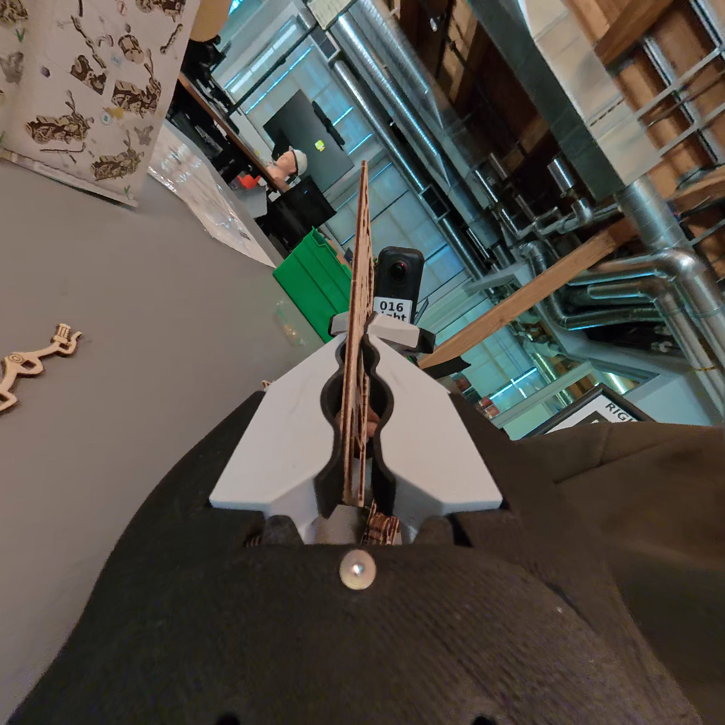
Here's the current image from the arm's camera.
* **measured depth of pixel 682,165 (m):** 2.4
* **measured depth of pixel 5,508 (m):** 0.1
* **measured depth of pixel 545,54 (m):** 2.0
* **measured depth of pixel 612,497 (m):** 0.3
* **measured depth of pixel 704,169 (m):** 2.4
